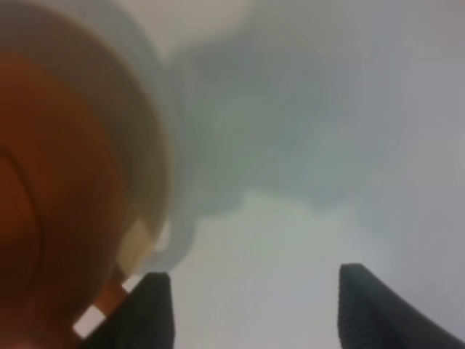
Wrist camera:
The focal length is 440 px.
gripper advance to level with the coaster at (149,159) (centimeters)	5.0
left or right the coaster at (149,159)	left
